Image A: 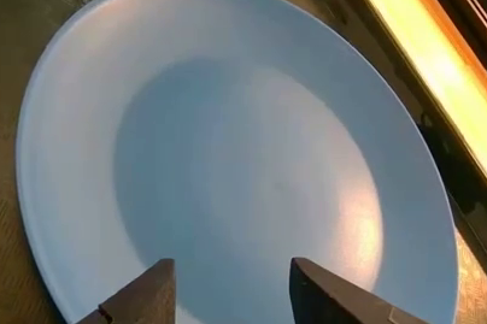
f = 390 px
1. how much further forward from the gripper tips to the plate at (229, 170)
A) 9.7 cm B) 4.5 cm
A)
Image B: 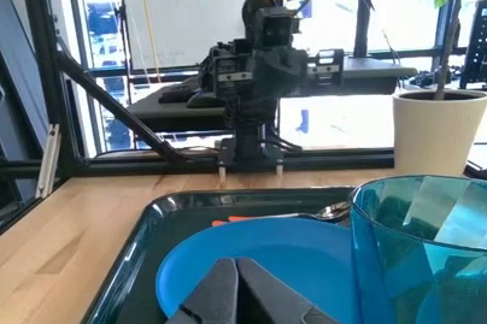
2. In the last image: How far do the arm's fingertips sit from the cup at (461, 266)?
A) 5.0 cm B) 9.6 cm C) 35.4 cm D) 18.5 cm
B)
